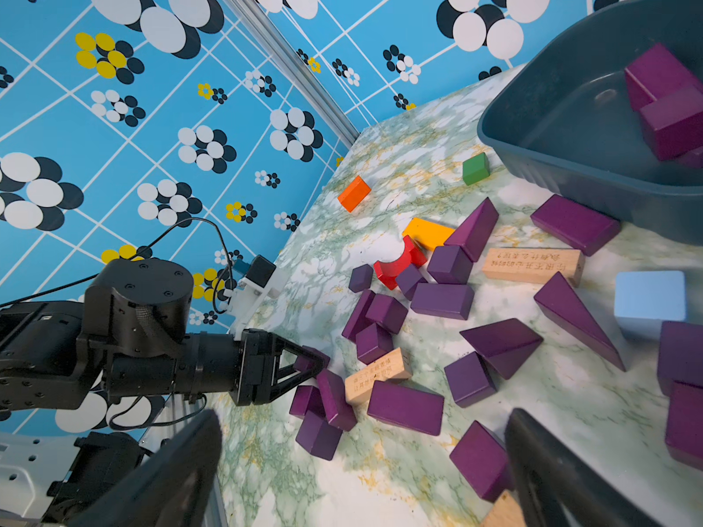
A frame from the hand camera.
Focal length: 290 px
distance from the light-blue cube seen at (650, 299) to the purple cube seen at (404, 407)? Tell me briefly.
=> Roughly 179 millimeters.
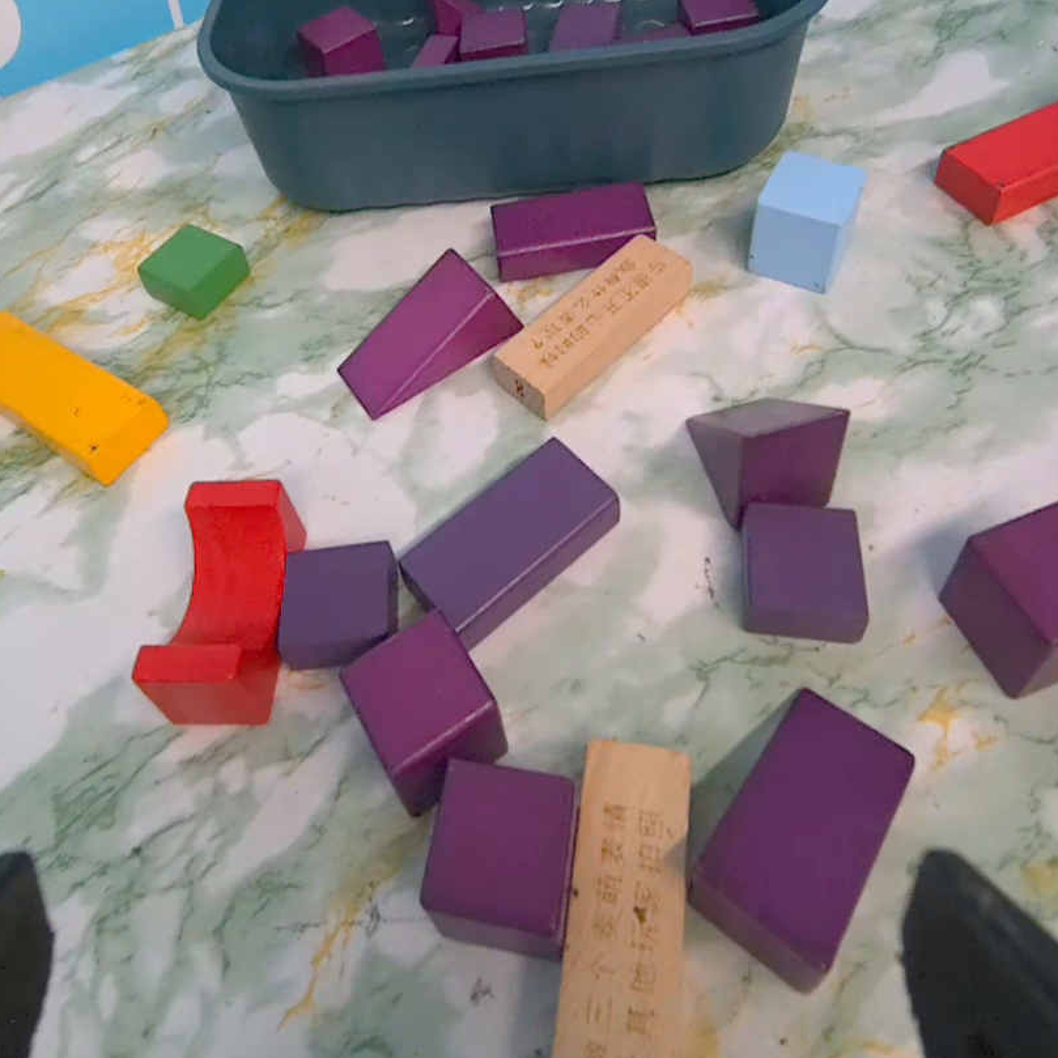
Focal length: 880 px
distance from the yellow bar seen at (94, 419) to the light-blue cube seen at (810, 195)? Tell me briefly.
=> Roughly 254 millimeters.
